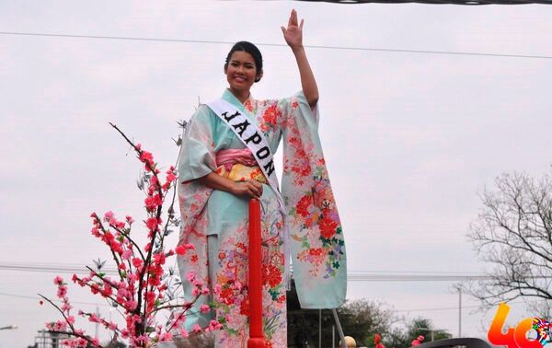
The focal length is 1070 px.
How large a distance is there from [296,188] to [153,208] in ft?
5.47

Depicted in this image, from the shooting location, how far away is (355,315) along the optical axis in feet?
101

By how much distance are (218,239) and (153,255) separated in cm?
138

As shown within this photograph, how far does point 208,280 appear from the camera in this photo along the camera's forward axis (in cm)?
535

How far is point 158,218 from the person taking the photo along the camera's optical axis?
4.05 m

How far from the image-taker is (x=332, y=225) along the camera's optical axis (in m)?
5.58

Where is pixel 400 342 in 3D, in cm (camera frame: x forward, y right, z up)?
(2242, 261, -353)

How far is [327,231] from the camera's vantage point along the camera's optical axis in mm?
5570

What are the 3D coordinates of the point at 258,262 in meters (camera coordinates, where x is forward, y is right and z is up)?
(4.35, -0.07, -0.36)

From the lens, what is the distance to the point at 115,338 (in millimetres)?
3928

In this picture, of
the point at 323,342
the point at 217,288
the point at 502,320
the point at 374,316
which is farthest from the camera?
the point at 374,316

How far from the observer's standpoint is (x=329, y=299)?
5477 millimetres

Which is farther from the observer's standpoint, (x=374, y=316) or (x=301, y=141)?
(x=374, y=316)

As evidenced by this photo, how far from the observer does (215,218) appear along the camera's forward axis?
5355 mm

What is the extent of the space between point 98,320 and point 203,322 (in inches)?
49.5

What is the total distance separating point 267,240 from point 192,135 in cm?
65

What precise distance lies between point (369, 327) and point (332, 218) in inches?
939

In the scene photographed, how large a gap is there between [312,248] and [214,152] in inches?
28.1

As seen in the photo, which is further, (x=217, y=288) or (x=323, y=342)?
(x=323, y=342)

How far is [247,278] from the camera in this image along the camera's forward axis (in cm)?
531

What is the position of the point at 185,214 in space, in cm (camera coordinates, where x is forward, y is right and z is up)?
(543, -46, -20)

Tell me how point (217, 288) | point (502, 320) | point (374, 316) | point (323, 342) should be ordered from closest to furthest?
1. point (217, 288)
2. point (502, 320)
3. point (323, 342)
4. point (374, 316)

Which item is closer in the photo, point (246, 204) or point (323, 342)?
point (246, 204)
